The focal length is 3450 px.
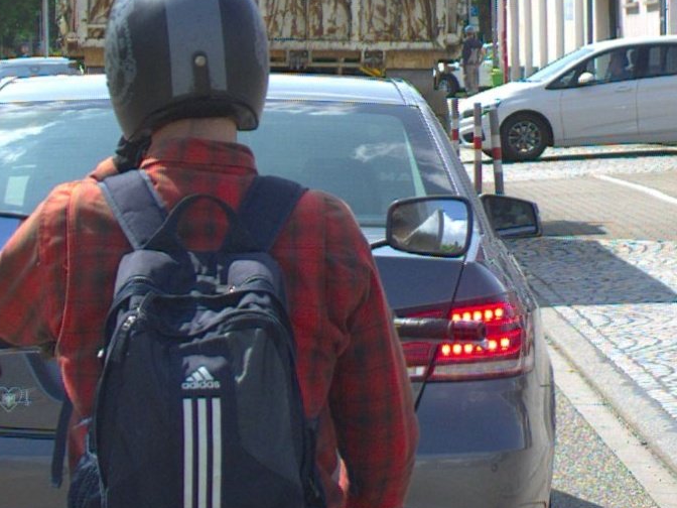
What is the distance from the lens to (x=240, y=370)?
182 inches

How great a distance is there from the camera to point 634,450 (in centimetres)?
1356

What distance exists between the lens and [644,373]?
16.2m

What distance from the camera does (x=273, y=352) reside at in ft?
15.2

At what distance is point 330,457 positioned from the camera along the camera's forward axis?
15.5ft

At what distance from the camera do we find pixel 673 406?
1479 cm
